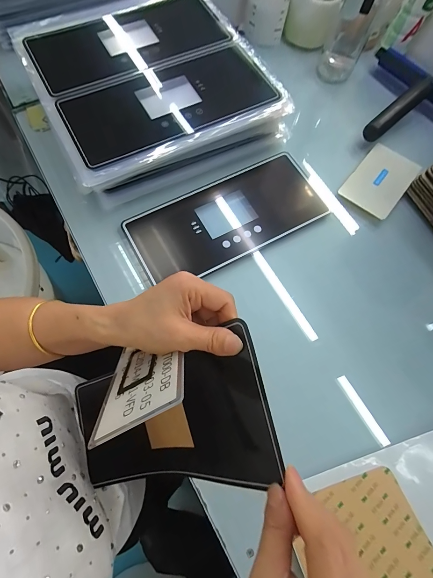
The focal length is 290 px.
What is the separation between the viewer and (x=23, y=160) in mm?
896

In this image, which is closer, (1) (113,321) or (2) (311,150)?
(1) (113,321)

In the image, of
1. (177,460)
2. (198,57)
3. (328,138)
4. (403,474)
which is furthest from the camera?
(328,138)

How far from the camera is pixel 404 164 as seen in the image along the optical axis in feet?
1.62

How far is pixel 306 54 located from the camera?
0.59m

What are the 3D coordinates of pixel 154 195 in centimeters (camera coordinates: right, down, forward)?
(-9.6, -13.3, 42.5)

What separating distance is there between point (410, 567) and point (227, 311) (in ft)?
1.03

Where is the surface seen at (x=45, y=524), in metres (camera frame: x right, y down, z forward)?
(-0.117, 0.159, 0.175)

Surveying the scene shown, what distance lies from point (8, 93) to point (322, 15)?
0.55 meters

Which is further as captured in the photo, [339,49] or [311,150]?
[311,150]

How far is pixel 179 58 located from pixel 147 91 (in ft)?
0.28

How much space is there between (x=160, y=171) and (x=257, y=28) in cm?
35.8

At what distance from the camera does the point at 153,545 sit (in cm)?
61.9

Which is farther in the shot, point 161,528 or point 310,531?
point 161,528

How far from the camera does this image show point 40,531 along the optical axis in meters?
0.17

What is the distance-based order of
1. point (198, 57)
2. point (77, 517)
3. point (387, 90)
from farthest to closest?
1. point (387, 90)
2. point (198, 57)
3. point (77, 517)

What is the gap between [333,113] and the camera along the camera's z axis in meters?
0.66

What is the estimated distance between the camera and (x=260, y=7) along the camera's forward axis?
20.96 inches

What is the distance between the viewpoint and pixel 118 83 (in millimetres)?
419

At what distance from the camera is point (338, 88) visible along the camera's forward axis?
2.028 ft

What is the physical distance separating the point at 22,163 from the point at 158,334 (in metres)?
0.99

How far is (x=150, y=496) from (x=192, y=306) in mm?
432

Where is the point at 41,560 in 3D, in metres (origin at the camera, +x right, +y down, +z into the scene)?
(-0.111, 0.171, 0.162)
